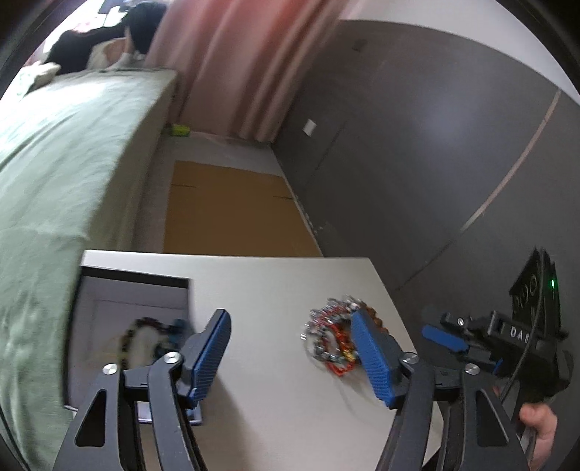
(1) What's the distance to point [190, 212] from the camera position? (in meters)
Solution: 0.872 meters
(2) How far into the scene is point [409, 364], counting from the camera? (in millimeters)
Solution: 66 millimeters
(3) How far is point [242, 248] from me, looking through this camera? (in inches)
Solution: 33.9 inches
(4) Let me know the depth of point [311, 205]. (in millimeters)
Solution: 1143 millimeters
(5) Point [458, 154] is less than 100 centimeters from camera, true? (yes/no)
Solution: yes
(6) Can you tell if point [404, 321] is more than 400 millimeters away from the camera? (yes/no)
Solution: yes
